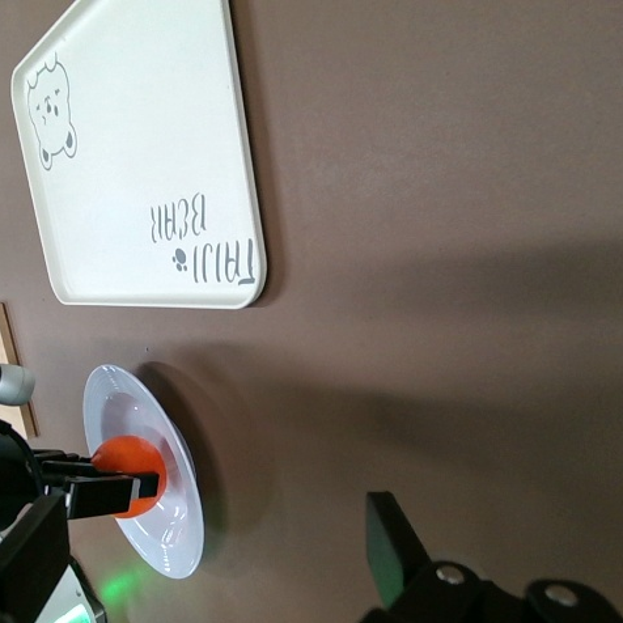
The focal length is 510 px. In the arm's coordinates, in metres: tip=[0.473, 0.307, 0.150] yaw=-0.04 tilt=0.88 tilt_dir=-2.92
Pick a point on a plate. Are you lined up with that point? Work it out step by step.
Plate: at (119, 406)
Spot straight below the gripper: (451, 371)
Error right in the image ≈ -0.336 m
Error up in the image ≈ -0.145 m
Image right, in the arm's axes = (cos(yaw), sin(yaw)) = (cos(-0.04), sin(-0.04)) = (0.999, -0.040)
Image up, in the arm's axes = (-sin(yaw), cos(yaw)) = (0.040, 0.999)
Move = error right * image right + error up * image up = -0.336 * (0.999, -0.040) + (-0.145) * (0.040, 0.999) = (-0.341, -0.131) m
New position = tip + move = (0.473, 0.307) + (-0.341, -0.131) = (0.132, 0.176) m
Length of the move = sqrt((-0.341)^2 + (-0.131)^2) = 0.365 m
Lined up (within 0.02 m)? 0.365 >= 0.02, so no
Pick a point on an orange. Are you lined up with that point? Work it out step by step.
Orange: at (127, 454)
Spot straight below the gripper: (451, 371)
Error right in the image ≈ -0.278 m
Error up in the image ≈ -0.163 m
Image right, in the arm's axes = (cos(yaw), sin(yaw)) = (cos(-0.04), sin(-0.04)) = (0.999, -0.040)
Image up, in the arm's axes = (-sin(yaw), cos(yaw)) = (0.040, 0.999)
Move = error right * image right + error up * image up = -0.278 * (0.999, -0.040) + (-0.163) * (0.040, 0.999) = (-0.284, -0.152) m
New position = tip + move = (0.473, 0.307) + (-0.284, -0.152) = (0.189, 0.155) m
Length of the move = sqrt((-0.284)^2 + (-0.152)^2) = 0.322 m
Lined up (within 0.02 m)? 0.322 >= 0.02, so no
